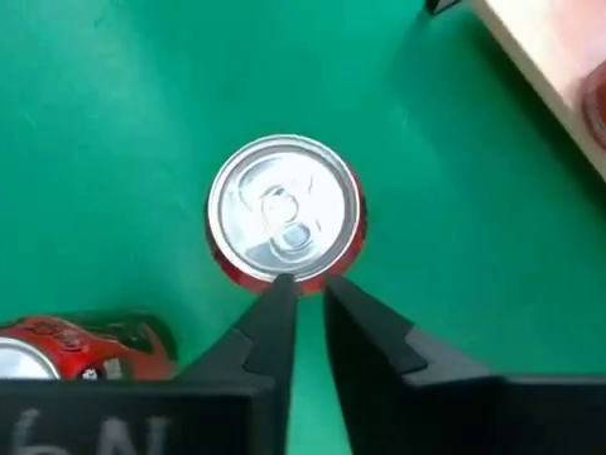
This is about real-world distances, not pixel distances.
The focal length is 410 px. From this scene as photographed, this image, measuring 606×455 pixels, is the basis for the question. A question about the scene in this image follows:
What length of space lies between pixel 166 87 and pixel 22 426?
0.282 m

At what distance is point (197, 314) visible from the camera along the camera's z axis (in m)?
0.259

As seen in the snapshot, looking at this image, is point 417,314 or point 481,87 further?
point 481,87

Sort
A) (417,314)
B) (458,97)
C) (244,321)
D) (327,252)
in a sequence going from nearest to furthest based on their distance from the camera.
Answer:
(244,321), (327,252), (417,314), (458,97)

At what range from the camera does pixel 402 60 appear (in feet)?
0.946

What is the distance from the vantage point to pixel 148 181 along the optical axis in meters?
0.272

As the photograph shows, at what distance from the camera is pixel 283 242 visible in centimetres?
14.3

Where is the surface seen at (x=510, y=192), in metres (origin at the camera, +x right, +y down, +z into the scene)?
(0.135, -0.023, 0.275)

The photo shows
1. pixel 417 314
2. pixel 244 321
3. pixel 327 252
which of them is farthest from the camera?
pixel 417 314

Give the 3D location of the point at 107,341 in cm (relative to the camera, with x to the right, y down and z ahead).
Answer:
(-8.4, 4.9, 17.2)

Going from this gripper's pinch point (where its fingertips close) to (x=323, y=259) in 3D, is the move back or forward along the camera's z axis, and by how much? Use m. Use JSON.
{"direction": "forward", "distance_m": 0.033}

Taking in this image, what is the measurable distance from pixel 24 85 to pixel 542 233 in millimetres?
369

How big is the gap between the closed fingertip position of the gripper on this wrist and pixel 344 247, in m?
0.038

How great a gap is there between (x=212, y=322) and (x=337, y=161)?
0.506 feet

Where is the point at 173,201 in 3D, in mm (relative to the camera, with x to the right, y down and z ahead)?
(-86, -17, 270)

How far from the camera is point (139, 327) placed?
0.217m

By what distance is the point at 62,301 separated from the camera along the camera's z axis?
0.258 metres

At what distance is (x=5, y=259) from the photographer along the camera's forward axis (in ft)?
0.859

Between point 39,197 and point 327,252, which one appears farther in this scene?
point 39,197

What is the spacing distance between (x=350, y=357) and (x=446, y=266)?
20.1cm

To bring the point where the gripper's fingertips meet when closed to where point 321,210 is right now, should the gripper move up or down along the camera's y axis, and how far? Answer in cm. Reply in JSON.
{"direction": "up", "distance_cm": 2.4}

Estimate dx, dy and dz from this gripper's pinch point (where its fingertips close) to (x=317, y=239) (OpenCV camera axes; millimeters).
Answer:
(1, -14, 34)

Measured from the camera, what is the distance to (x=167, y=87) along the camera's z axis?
28.2 centimetres

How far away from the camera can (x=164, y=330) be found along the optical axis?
0.815 feet

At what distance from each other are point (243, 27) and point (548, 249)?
0.254 metres

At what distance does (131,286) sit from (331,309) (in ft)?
0.667
